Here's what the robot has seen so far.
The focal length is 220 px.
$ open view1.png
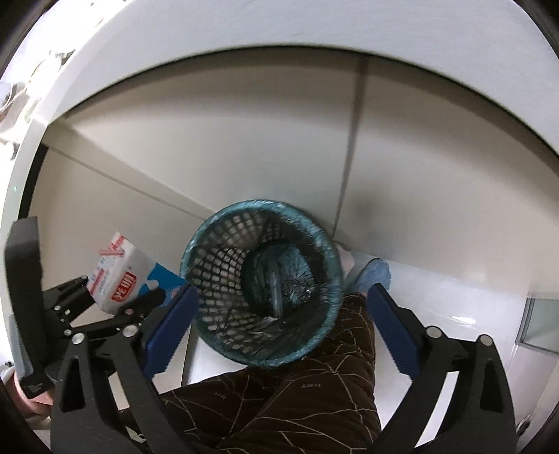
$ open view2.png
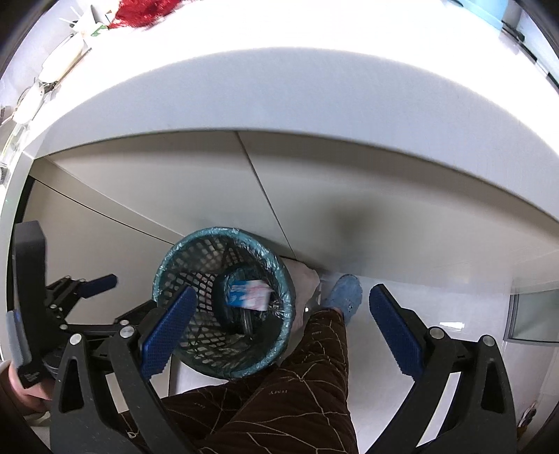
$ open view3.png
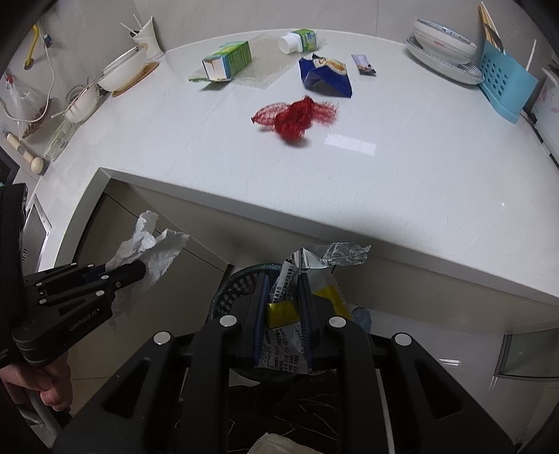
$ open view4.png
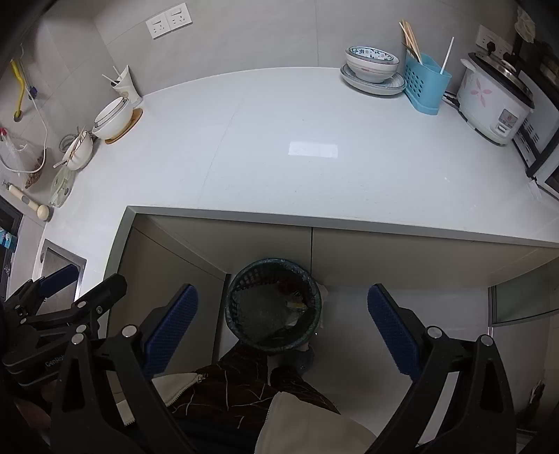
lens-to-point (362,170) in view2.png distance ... 11.8 centimeters
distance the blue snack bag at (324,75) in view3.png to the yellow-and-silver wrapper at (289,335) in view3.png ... 26.0 centimeters
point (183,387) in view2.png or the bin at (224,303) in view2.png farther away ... point (183,387) in view2.png
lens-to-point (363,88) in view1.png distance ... 8.0 centimeters
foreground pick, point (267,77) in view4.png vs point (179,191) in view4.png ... point (179,191) in view4.png
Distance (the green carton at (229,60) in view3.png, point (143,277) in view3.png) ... 31.9 centimeters
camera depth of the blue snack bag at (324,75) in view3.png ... 20.4 centimeters
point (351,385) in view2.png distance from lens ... 68.7 centimeters
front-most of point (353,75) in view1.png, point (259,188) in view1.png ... point (353,75) in view1.png
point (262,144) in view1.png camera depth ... 16.9 centimeters
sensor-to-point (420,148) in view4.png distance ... 37.2 centimeters
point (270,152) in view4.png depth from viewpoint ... 39.8 centimeters
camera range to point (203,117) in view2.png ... 7.1 centimeters
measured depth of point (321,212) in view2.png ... 20.3 centimeters
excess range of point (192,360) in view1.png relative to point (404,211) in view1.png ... 57.3 centimeters
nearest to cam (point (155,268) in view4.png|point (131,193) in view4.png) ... point (131,193) in view4.png
